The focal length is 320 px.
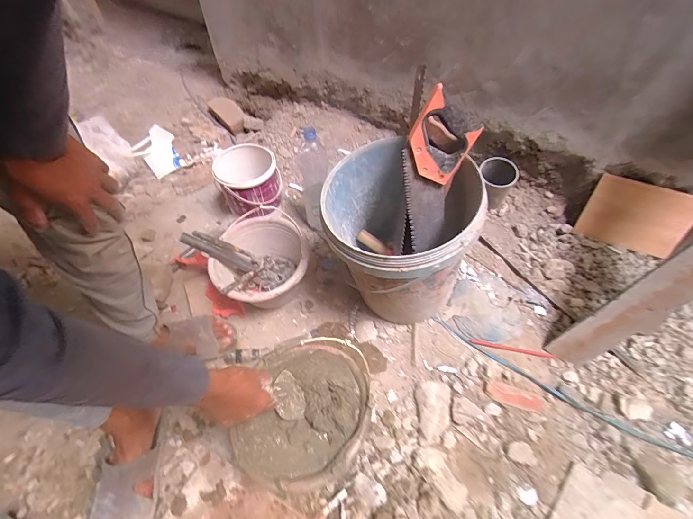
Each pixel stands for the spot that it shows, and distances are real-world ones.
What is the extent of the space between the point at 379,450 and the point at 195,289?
25.80 inches

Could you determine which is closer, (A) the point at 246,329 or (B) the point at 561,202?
(A) the point at 246,329

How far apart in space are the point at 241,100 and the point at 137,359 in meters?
1.563

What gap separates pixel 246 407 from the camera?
1.538 feet

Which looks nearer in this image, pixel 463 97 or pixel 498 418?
pixel 498 418

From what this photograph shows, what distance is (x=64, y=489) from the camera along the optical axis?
25.79 inches

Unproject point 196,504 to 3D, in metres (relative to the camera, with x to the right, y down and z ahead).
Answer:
(-0.286, 0.466, 0.616)

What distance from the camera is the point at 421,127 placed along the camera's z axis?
1.860 feet

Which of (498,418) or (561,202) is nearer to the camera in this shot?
(498,418)

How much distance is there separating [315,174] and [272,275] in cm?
31.7

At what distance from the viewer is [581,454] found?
0.697 m

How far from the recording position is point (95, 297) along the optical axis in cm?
60.1

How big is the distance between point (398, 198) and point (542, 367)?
55.7cm

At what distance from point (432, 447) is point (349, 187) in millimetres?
610

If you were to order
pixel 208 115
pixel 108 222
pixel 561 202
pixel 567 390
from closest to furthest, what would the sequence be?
pixel 108 222 → pixel 567 390 → pixel 561 202 → pixel 208 115

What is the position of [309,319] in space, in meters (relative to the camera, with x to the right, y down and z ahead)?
(-0.101, 0.165, 0.890)

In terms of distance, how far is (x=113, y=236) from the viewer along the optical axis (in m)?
0.537

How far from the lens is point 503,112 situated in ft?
3.346

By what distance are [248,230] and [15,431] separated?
68.5cm

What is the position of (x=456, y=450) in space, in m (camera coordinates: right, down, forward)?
(0.242, 0.420, 0.712)

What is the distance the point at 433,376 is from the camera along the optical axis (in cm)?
79.6

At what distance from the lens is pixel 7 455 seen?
2.286 ft

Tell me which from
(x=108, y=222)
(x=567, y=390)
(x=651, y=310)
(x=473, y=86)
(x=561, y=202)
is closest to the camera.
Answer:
(x=108, y=222)
